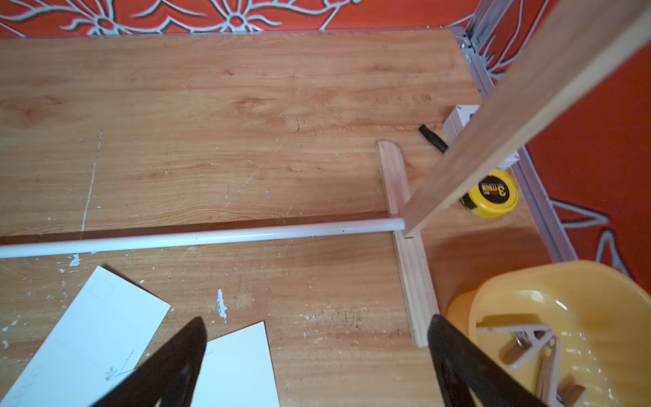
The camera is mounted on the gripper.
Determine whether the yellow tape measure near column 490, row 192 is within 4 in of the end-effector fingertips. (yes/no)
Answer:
No.
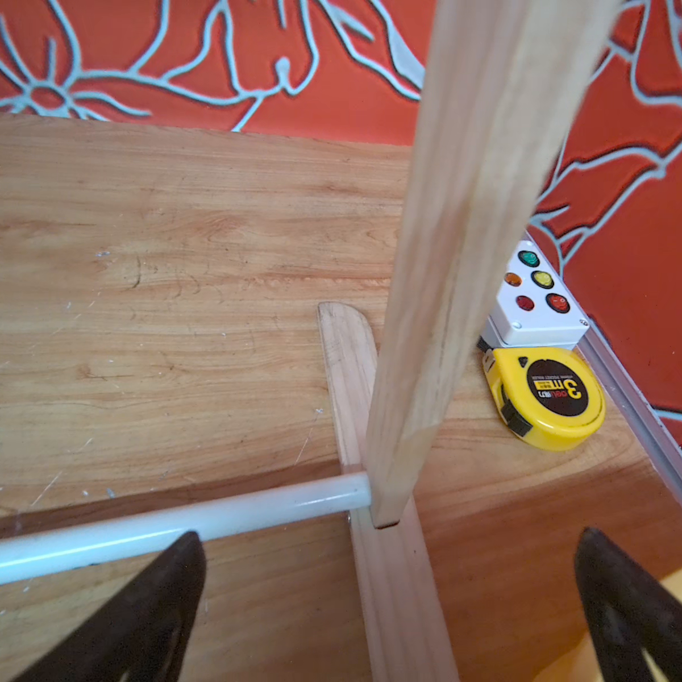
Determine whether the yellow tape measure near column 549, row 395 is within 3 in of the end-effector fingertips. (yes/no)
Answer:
No.
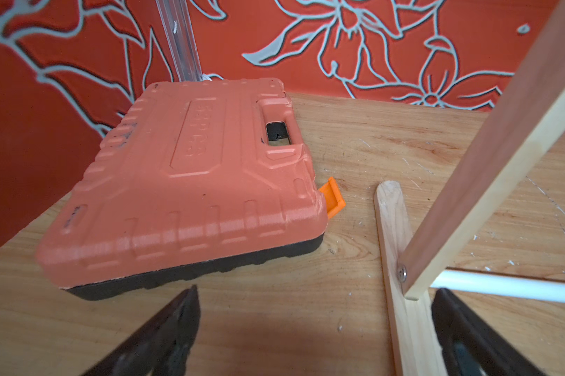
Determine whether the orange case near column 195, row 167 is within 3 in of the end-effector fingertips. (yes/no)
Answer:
No.
